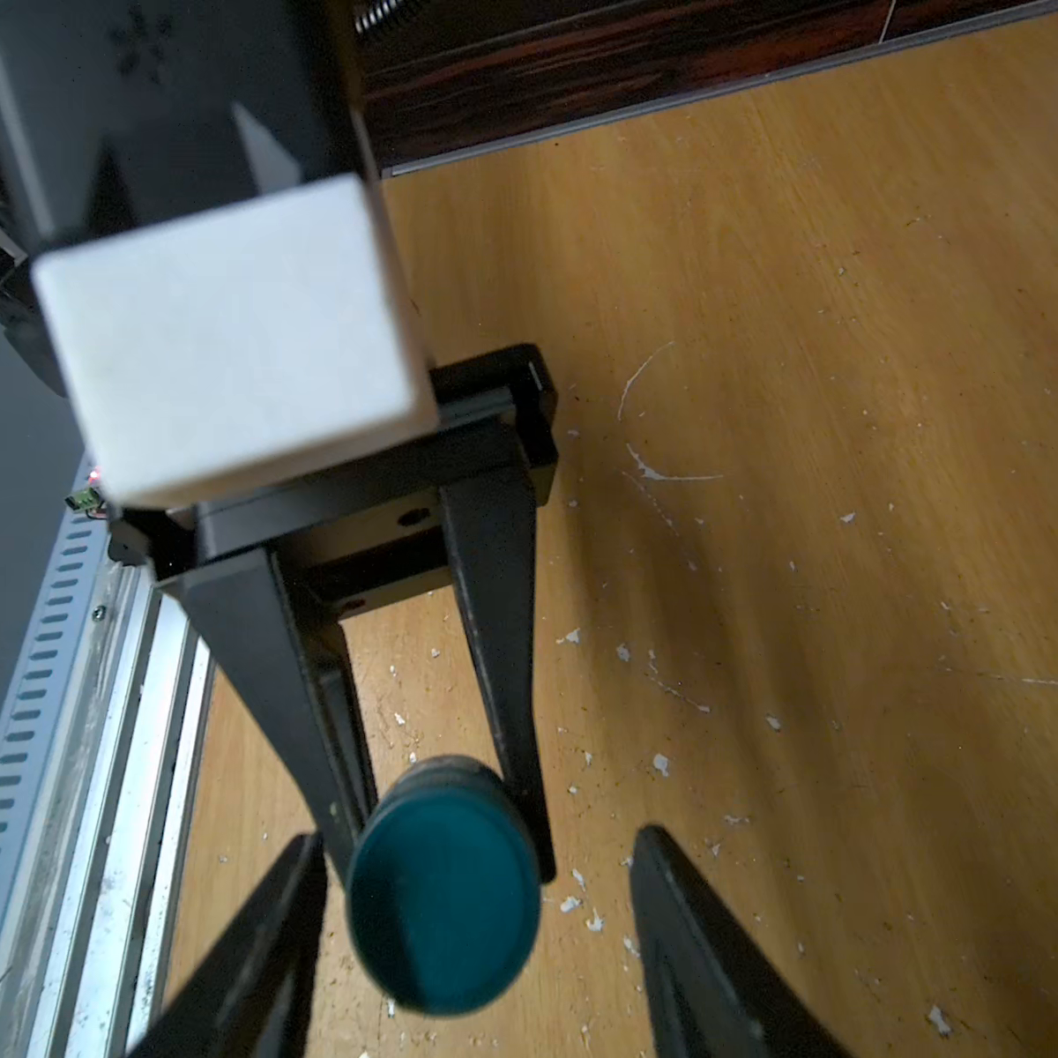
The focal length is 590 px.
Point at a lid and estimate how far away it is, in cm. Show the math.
Pixel: (443, 915)
Edges: (345, 902), (537, 874)
Apparent size = √((537 − 345)² + (902 − 874)²) = 194 px
Actual size ≈ 3.1 cm
Depth = focal length × actual size ÷ apparent size = 590 × 3.1 ÷ 194 = 9.4 cm
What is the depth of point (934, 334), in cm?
33.7
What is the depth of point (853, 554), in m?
0.291
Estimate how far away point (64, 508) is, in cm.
41.8
